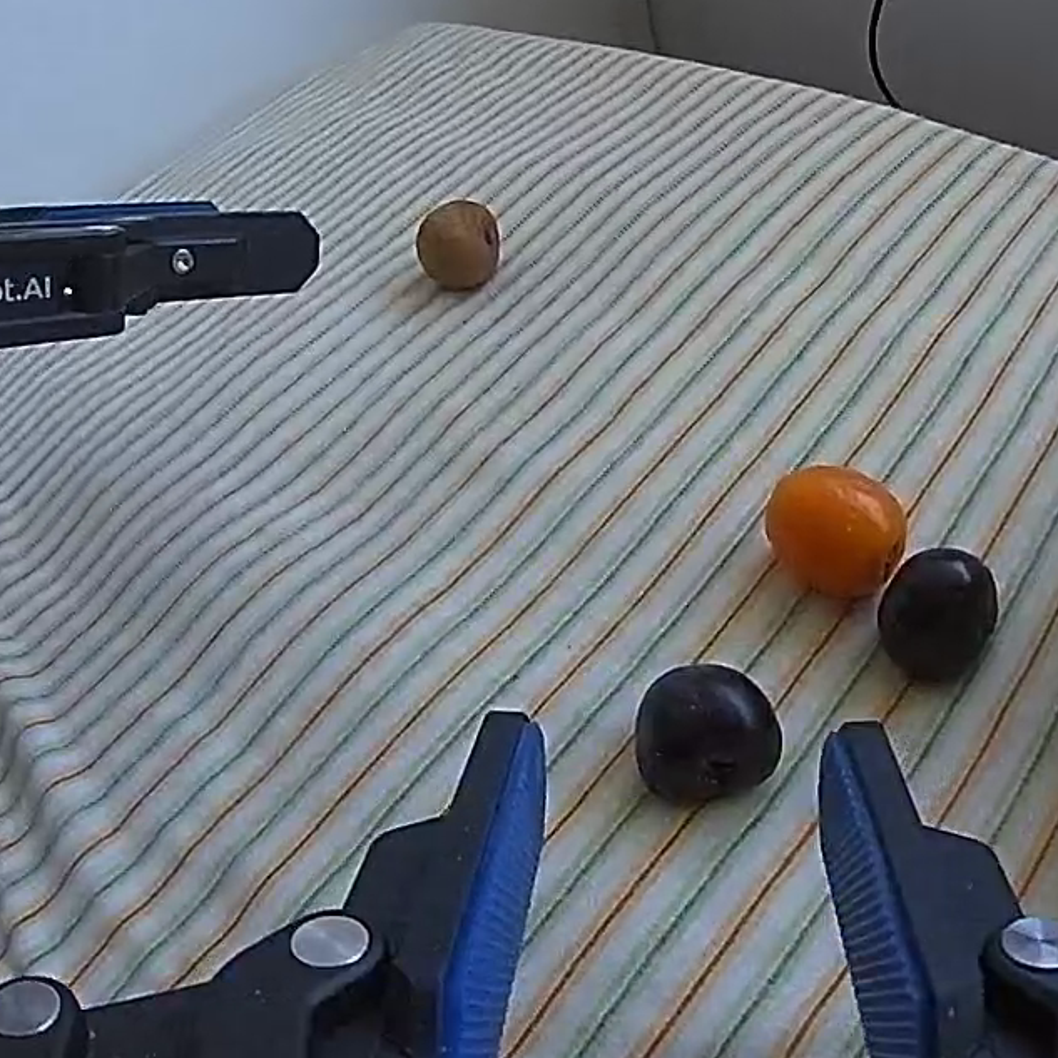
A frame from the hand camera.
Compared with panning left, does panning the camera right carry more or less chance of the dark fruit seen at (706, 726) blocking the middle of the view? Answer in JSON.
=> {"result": "more"}
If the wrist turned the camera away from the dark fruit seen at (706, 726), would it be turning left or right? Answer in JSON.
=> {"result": "left"}
